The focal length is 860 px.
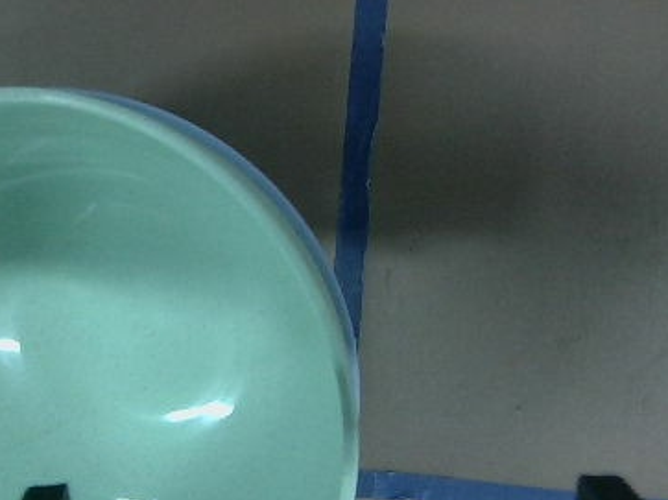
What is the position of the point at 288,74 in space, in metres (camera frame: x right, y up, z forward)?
(-0.014, 0.056, 0.269)

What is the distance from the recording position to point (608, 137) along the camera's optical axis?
0.903 ft

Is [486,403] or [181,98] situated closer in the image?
[181,98]

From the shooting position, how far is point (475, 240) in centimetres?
28.0

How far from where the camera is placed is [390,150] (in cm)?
27.4

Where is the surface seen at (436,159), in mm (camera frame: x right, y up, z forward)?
(32, 29, 275)

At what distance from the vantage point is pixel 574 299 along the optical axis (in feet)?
0.934

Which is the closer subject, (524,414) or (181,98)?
(181,98)

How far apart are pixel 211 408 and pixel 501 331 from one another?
0.317 ft

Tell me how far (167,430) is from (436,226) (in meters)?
0.108

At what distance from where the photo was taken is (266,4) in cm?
26.5

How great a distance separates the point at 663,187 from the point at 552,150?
0.036m

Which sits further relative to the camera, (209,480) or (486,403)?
(486,403)

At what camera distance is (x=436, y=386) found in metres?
0.289

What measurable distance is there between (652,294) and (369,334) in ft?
0.296

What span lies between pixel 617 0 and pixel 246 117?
0.120m

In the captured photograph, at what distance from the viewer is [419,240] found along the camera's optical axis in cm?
28.0

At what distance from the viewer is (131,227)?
0.865 ft

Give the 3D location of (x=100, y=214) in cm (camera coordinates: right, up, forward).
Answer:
(-7.2, 1.1, 26.0)

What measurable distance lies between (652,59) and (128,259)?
0.175 metres

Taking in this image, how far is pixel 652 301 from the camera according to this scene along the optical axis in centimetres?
28.5
